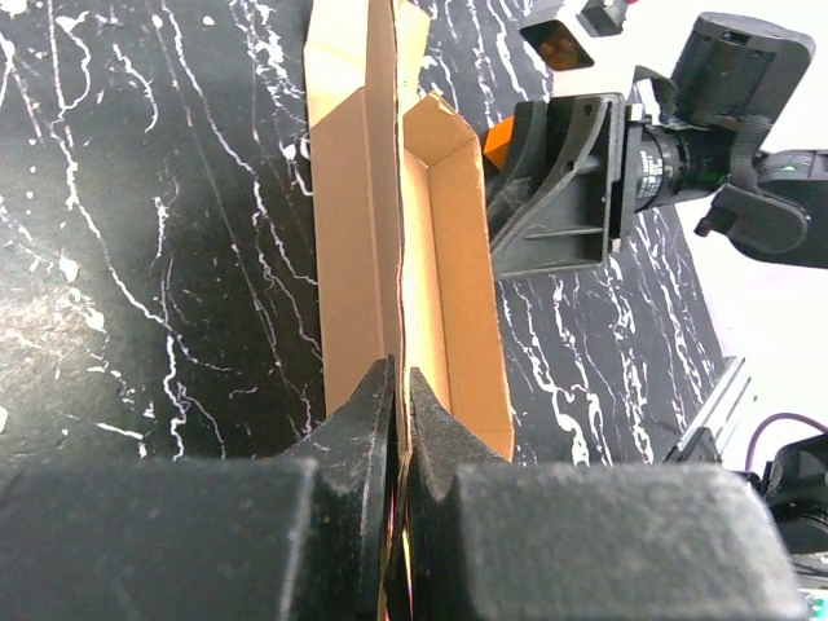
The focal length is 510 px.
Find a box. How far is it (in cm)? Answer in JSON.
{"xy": [444, 304], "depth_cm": 30.5}
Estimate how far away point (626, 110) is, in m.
0.289
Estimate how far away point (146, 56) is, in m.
0.230
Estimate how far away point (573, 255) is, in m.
0.319
